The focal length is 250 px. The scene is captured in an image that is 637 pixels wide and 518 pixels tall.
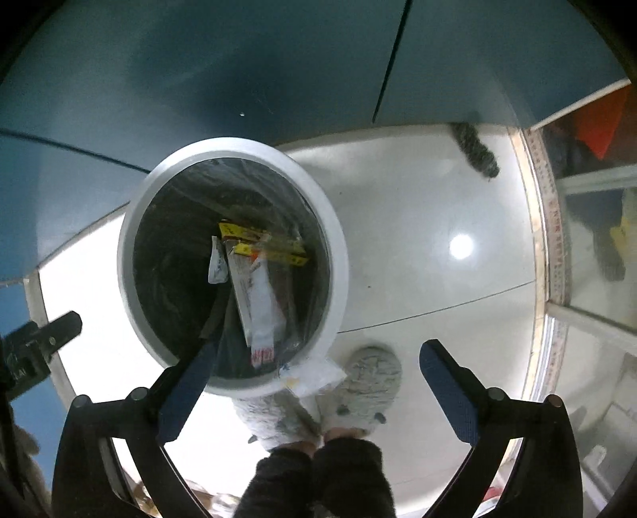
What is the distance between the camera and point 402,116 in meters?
0.304

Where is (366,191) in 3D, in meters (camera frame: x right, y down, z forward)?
(0.081, -0.133, 0.392)

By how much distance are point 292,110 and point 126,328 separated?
2.075 ft

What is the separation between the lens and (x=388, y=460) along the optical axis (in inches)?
17.33

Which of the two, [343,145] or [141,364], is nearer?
[343,145]

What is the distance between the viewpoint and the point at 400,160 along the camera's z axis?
384mm

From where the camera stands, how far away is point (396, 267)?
0.404 meters

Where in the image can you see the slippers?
[370, 381]

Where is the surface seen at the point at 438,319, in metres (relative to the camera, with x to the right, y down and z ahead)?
(0.221, 0.089, 0.404)

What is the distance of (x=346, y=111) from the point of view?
0.276 m

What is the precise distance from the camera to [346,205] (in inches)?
15.52

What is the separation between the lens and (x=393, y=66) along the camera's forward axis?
17.3 centimetres

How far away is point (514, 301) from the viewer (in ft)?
1.289

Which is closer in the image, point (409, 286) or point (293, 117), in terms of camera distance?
point (293, 117)

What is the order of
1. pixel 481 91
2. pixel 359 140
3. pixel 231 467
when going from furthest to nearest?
pixel 231 467 > pixel 359 140 > pixel 481 91

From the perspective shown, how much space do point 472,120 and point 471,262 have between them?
268mm

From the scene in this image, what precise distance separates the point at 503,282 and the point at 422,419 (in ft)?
1.104

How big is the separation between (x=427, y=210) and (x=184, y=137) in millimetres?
395
